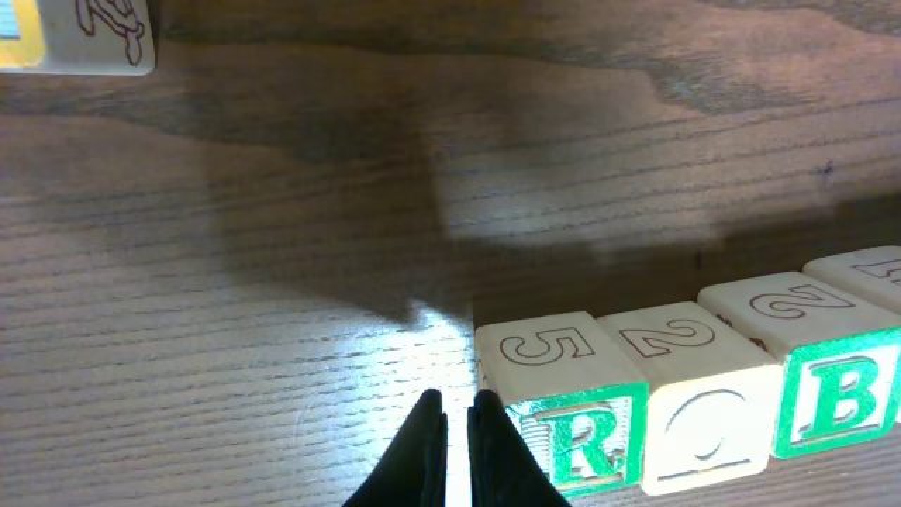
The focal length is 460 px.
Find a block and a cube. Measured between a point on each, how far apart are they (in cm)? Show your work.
Block: at (568, 382), depth ≈ 8.9 cm
Cube: at (714, 378), depth ≈ 9.1 cm
Offset in the image plane ≈ 3.0 cm
Depth offset = 9.1 − 8.9 = 0.2 cm
Straight-line distance = √(offset in the image plane² + depth offset²) = √(3.0² + 0.2²) = 3.0 cm
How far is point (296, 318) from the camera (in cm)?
10.7
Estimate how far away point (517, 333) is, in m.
0.108
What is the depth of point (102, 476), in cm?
11.3
